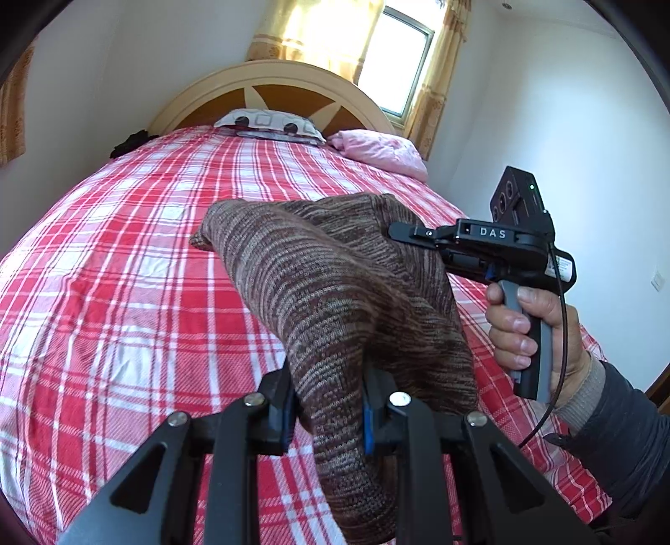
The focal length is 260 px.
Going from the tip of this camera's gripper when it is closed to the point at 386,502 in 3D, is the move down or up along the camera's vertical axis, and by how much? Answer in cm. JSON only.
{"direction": "down", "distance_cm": 4.8}

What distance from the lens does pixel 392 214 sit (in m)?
0.218

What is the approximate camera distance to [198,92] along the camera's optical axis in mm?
1150

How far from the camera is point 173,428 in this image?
58 mm

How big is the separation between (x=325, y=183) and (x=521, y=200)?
66.0 centimetres

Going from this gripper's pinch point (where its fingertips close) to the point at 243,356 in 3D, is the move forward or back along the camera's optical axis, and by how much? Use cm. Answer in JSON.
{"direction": "forward", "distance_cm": 9.6}

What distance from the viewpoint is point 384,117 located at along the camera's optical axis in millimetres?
1516

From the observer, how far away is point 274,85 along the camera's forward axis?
1.255m

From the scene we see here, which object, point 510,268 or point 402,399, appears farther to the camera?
point 510,268

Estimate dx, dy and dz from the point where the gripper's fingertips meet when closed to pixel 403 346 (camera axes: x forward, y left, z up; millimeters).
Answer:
(12, -44, 0)

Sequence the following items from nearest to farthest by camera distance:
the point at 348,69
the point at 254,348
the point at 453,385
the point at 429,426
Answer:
the point at 429,426 → the point at 453,385 → the point at 254,348 → the point at 348,69

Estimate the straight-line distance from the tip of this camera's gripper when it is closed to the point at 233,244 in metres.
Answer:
0.077

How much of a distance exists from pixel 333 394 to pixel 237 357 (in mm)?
168

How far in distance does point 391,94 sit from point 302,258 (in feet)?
6.809

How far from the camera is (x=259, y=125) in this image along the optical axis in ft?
3.792

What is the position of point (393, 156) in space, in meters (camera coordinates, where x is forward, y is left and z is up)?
(1.309, -0.379, 0.742)

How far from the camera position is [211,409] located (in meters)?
0.174

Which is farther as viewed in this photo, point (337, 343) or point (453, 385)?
point (453, 385)

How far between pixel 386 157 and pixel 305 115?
0.650 metres

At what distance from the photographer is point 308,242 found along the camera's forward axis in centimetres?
11.8

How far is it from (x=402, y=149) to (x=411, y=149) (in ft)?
0.279

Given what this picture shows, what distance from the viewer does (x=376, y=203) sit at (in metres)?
0.213

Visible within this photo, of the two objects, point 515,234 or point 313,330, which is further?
point 515,234

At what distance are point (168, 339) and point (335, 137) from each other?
151.9 cm

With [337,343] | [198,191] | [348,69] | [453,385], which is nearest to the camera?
[337,343]

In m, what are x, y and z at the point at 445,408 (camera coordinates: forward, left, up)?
(0.139, -0.076, -0.079)

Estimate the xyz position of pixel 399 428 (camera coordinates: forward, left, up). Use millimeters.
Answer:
(69, -22, -44)
